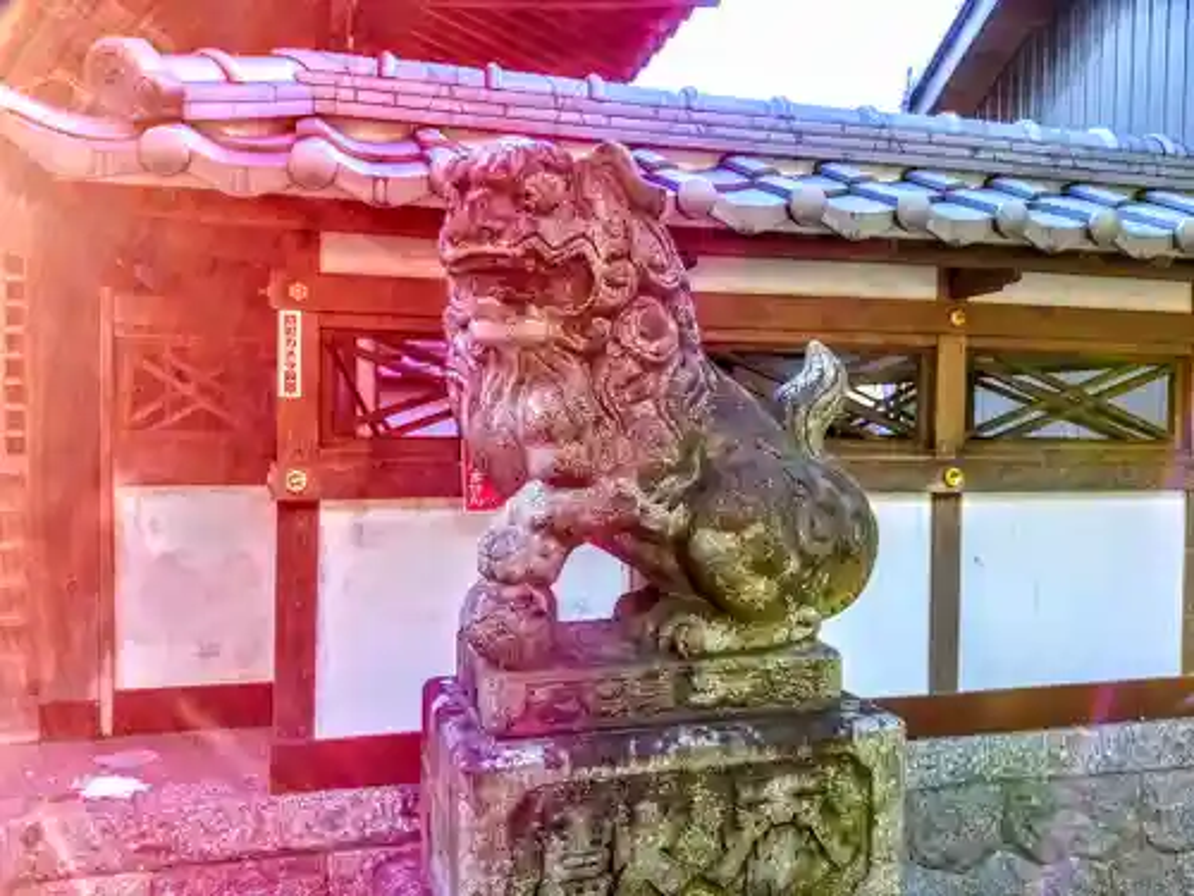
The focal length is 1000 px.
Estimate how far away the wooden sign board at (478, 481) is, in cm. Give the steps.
Endpoints: (462, 443), (503, 502)
True size ≈ 28.0 cm
Size in pixels = √((503 − 462)² + (502 − 443)²) = 72 px
Distance = focal length × true size / size in pixels = 1000 × 28.0 / 72 = 388.9 cm
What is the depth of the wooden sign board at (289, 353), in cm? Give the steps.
Endpoints: (289, 309), (289, 398)
True size ≈ 35.2 cm
Size in pixels = 398 − 309 = 89 px
Distance = focal length × true size / size in pixels = 1000 × 35.2 / 89 = 395.5 cm
